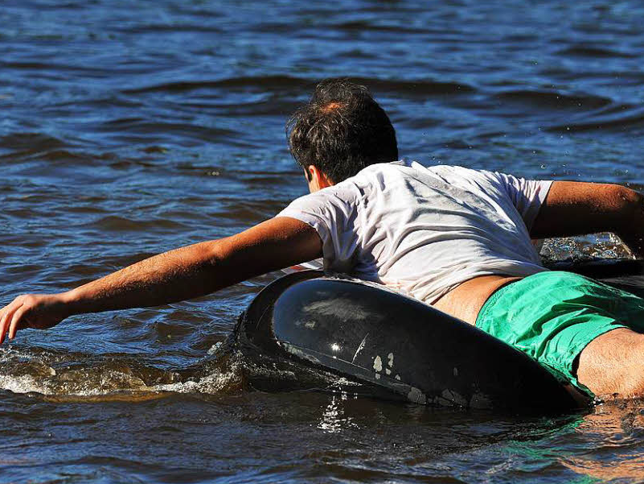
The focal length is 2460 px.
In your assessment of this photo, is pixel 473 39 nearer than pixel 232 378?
No

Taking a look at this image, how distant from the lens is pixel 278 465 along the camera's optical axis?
348 inches

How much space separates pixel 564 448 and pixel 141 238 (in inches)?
312

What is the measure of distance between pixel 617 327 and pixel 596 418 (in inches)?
15.1

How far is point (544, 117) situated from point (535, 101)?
3.26ft

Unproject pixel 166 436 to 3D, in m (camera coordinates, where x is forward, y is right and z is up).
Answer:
(9.52, -0.60, -0.75)

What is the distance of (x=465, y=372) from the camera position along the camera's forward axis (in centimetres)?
959

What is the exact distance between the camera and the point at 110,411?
1012 centimetres

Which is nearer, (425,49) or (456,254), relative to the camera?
(456,254)

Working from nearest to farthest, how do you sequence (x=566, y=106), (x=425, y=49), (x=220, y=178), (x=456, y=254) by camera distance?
(x=456, y=254) → (x=220, y=178) → (x=566, y=106) → (x=425, y=49)

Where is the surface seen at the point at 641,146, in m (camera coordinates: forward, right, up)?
(21.90, 2.84, 0.85)

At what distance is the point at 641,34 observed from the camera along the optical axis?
30.8m

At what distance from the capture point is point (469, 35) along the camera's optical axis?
3051cm

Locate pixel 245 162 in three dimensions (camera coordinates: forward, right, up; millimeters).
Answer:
(20784, -645, 672)

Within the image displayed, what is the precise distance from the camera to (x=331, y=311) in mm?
10093

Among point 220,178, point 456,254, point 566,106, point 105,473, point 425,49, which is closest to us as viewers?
point 105,473

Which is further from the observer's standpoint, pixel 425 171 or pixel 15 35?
pixel 15 35

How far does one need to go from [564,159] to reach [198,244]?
11180 millimetres

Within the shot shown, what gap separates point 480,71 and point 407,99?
2.11 metres

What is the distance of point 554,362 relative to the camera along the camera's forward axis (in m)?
9.94

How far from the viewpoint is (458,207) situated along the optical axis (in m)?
10.9

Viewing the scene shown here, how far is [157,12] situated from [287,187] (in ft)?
44.0

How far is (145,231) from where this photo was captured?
55.7ft
